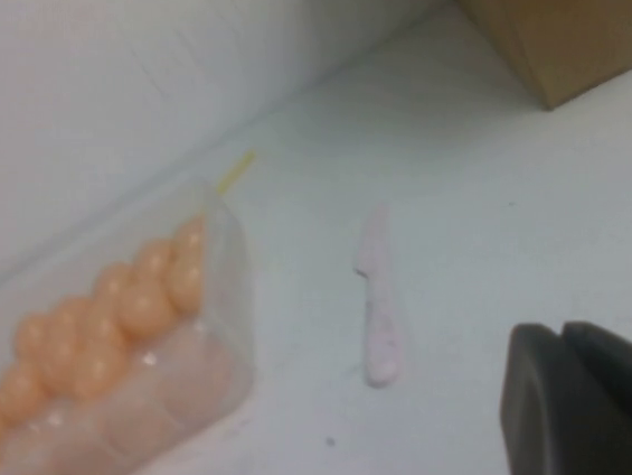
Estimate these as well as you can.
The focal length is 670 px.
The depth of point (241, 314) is 446mm.
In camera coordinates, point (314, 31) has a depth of 656mm.
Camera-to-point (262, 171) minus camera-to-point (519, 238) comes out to 229mm.
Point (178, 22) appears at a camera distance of 638mm.
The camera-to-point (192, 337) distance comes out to 387mm.
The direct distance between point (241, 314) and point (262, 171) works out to 194mm.
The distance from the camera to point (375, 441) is 331mm.
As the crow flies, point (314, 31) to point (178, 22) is 130mm.
